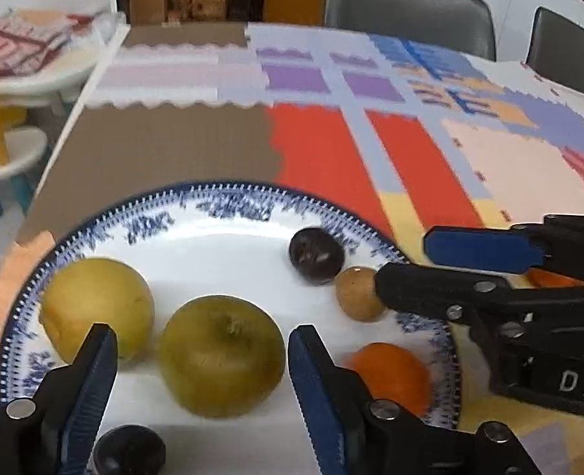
(1) Where along the depth axis is the small brown fruit located at (361, 293), counting from the camera? Reply in plain English.
Solution: Looks like 19 cm.
(2) What's the camera's distance to the spot at (413, 49)? Reply in plain English.
Solution: Looks like 55 cm.
(3) Is the spot at (406, 175) or is the yellow fruit located at (98, 304) the farther one from the camera? Reply in plain English.
Solution: Probably the spot at (406, 175).
(4) How far away does the blue-and-white plate located at (208, 207) sit from the point where this was shot? Reply in plain English.
Solution: Somewhere near 23 cm.
(5) Which is further off, the orange located at (392, 372) or the spot at (117, 210)? Reply in plain English.
Solution: That would be the spot at (117, 210).
(6) From the camera's point of view, which is nearer: the spot at (520, 237) or the spot at (65, 181)? Reply in plain English.
Solution: Looks like the spot at (520, 237).
(7) What's the length of the vector from the small brown fruit located at (361, 293) to the blue-and-white plate located at (208, 207)? Reply in plain English.
Solution: roughly 10 cm
